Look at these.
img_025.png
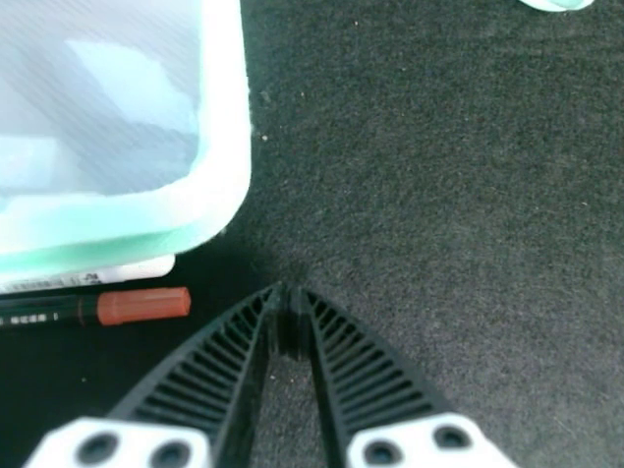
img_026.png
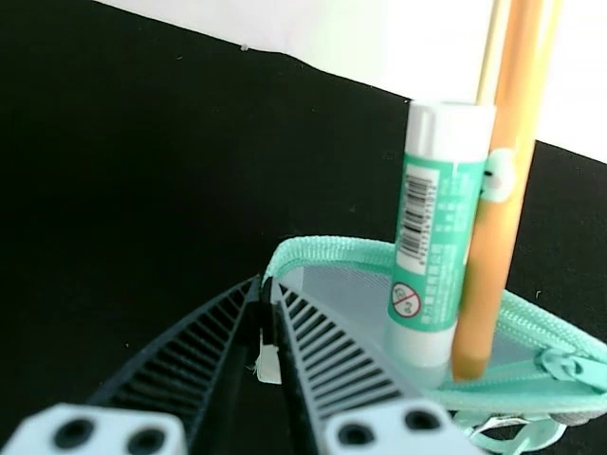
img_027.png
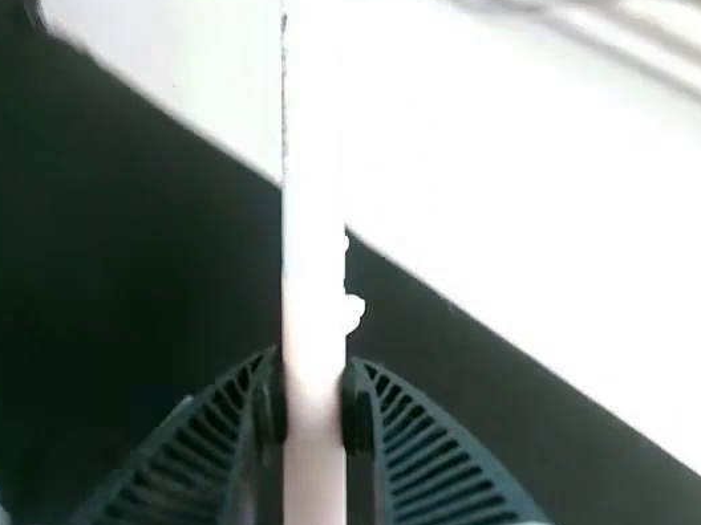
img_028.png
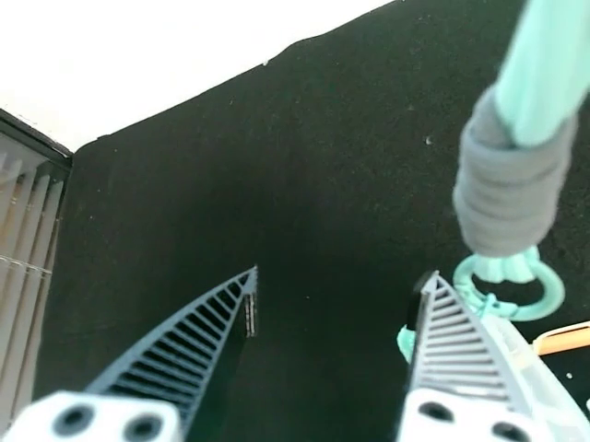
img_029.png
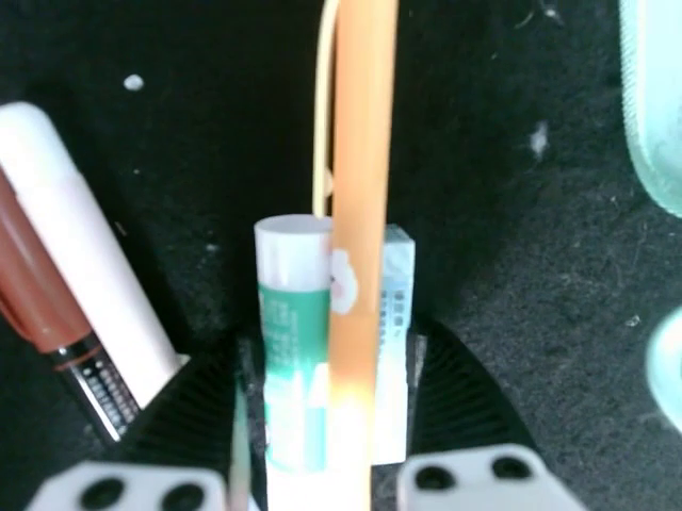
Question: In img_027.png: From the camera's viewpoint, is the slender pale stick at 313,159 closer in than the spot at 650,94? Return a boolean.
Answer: True

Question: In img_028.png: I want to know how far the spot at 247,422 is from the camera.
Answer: 0.359 m

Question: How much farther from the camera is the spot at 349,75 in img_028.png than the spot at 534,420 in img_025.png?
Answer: 0.279 m

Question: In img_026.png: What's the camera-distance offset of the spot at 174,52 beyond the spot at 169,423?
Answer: 0.242 m

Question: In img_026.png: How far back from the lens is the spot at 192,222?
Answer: 0.290 m

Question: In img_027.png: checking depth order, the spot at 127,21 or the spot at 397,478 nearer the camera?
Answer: The spot at 397,478

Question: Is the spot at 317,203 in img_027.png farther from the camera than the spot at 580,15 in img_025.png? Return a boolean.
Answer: False

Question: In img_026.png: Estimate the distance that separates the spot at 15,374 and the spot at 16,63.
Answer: 0.205 m

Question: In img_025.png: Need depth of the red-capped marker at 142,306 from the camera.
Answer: 0.153 m

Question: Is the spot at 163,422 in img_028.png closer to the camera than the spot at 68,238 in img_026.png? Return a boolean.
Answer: True

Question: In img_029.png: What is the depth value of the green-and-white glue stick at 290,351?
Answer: 0.113 m

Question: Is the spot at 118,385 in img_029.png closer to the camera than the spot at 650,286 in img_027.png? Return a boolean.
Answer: True

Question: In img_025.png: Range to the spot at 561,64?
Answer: 0.186 m

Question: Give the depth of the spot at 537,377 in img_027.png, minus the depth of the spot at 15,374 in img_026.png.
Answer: 0.227 m

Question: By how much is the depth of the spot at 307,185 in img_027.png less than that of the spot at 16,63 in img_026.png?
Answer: 0.161 m

